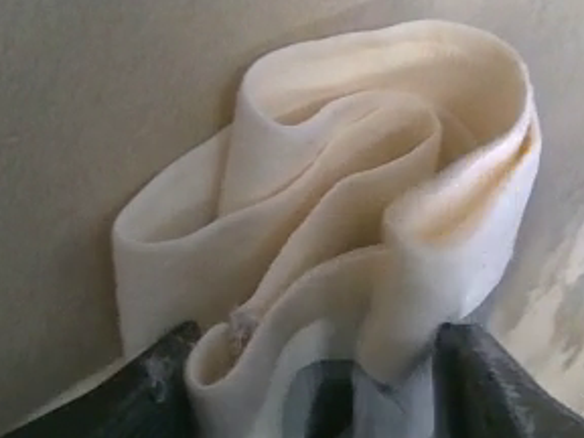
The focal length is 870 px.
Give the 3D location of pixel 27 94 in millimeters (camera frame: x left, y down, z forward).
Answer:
(36, -17, 124)

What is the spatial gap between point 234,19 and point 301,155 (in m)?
0.025

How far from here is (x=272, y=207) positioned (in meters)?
0.144

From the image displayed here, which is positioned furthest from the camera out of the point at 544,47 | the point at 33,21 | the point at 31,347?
the point at 544,47

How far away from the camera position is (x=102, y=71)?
13.1cm

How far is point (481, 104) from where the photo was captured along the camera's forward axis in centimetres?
15.4

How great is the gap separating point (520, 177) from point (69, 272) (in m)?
0.074

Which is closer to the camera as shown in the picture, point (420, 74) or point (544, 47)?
point (420, 74)

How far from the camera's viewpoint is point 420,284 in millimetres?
136

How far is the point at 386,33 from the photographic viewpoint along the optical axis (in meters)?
0.157

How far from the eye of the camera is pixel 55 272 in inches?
5.48

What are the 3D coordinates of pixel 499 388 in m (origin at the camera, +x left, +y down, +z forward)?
(-0.027, 0.022, 0.110)

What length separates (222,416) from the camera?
136 millimetres

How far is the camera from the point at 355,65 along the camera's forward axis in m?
0.153

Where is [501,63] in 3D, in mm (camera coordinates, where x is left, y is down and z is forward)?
(-38, -28, 154)

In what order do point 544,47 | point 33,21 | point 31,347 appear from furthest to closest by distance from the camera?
1. point 544,47
2. point 31,347
3. point 33,21

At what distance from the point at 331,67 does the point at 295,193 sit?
24 millimetres

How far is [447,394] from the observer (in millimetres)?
133

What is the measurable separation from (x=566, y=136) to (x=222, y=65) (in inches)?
5.61

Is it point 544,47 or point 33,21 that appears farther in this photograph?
point 544,47

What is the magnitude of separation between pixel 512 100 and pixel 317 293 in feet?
0.162

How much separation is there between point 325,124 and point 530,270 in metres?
0.147
